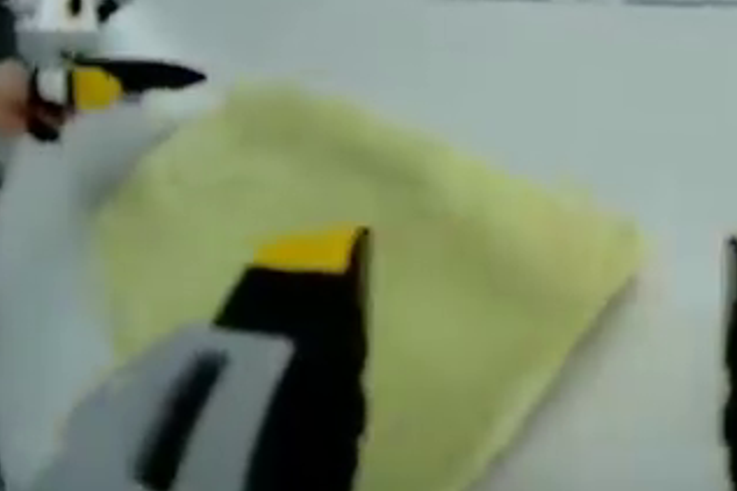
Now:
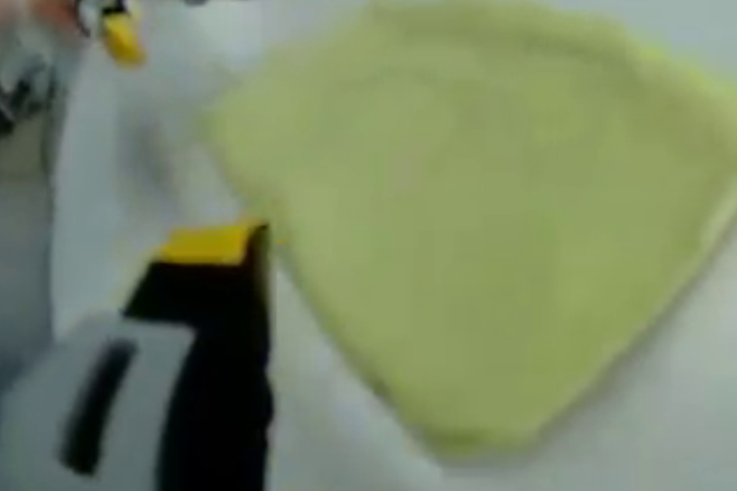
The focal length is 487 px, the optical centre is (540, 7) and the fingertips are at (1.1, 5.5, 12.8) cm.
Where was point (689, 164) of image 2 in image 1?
[502, 306]
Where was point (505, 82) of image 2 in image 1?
[324, 204]
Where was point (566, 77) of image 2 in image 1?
[377, 198]
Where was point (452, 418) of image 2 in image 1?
out of view
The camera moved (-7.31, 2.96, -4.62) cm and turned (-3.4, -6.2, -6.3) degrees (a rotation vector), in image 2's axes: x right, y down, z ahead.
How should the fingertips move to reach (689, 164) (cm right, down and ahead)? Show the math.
In image 1: (502, 306)
Lens distortion: too large to triangulate
Depth by eye ≈ 18.5 cm
Right of the camera ≈ 6.1 cm
Down from the camera ≈ 6.4 cm
From the fingertips = (right, down, depth) - fingertips = (6.1, 6.4, 18.5) - (1.1, 5.5, 12.8) = (5.0, 0.9, 5.7) cm
Between the fingers? no
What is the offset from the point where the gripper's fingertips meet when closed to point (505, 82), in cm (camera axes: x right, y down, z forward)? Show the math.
In image 1: (324, 204)
Lens distortion: too large to triangulate
Depth by eye ≈ 27.5 cm
Right of the camera = (x - centre x) · depth / focal length = (505 - 540) · 27.5 / 487 = -2.0 cm
Down from the camera = (y - centre y) · depth / focal length = (82 - 7) · 27.5 / 487 = 4.2 cm
From the fingertips = (right, down, depth) - fingertips = (-2.0, 4.2, 27.5) - (1.1, 5.5, 12.8) = (-3.1, -1.3, 14.7) cm
Between the fingers? no
